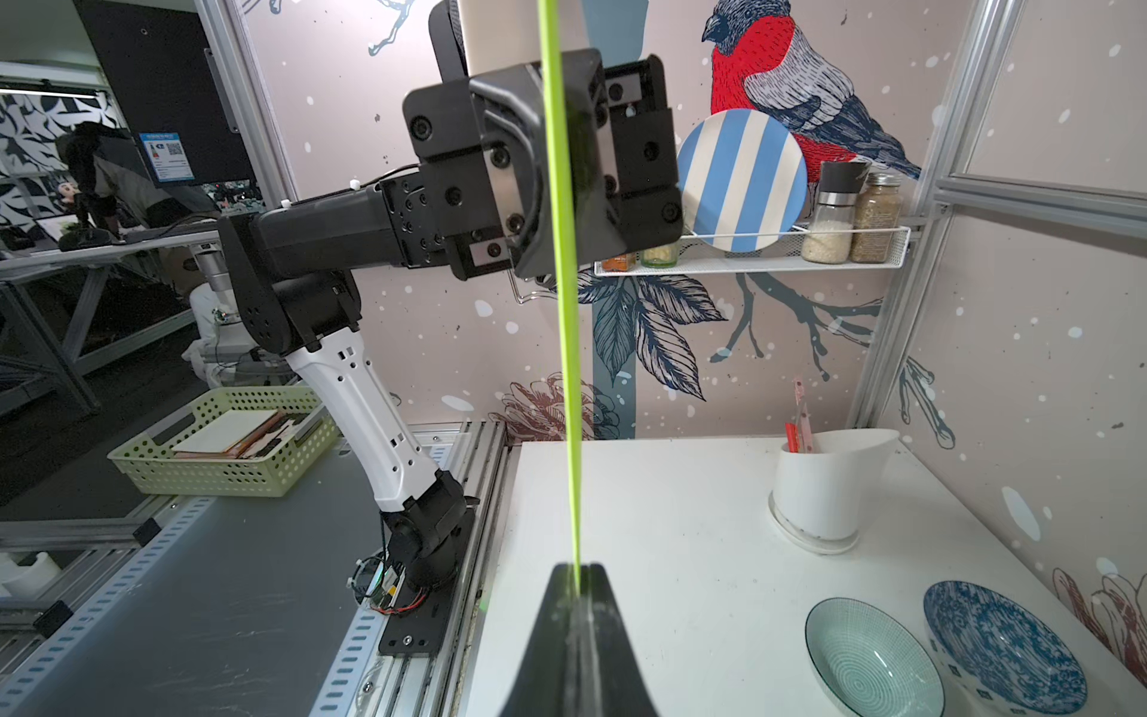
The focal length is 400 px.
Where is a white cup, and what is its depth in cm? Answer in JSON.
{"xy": [826, 481], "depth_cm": 50.2}
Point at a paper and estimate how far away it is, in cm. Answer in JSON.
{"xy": [161, 143], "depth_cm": 62.8}
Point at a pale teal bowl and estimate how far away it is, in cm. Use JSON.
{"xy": [874, 665], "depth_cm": 41.3}
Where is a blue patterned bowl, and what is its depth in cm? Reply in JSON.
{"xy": [1009, 661], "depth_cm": 42.3}
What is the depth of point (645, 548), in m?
0.57
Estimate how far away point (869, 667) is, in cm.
41.4
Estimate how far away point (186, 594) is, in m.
0.53
